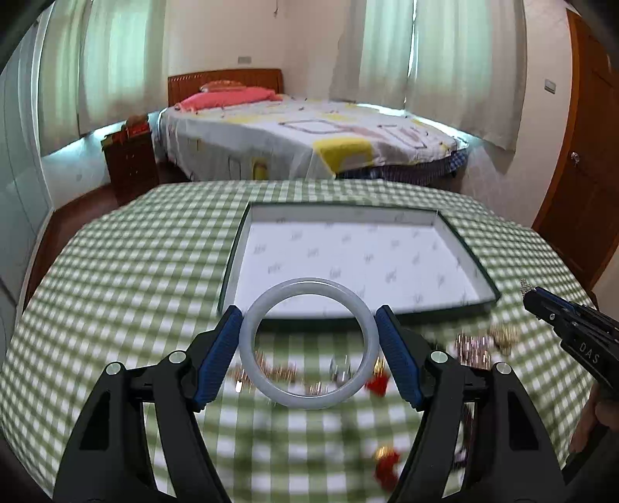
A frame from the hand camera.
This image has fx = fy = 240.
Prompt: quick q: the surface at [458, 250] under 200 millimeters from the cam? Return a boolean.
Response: false

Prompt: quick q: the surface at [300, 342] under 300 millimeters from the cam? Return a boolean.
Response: true

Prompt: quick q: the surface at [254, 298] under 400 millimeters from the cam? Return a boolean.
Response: true

